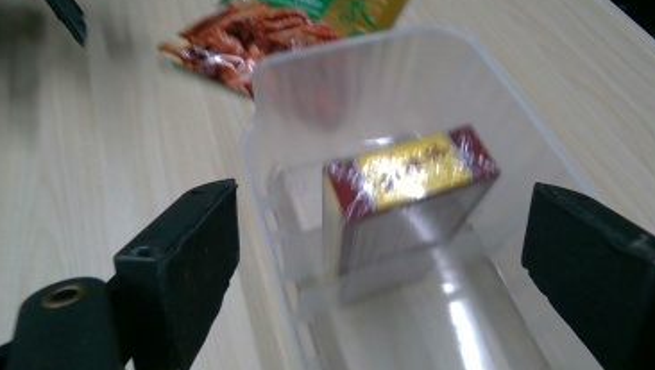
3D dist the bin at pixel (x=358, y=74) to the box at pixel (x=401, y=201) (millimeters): 129
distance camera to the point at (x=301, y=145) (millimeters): 269
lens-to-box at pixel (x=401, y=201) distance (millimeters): 128
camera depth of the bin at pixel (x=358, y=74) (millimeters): 234
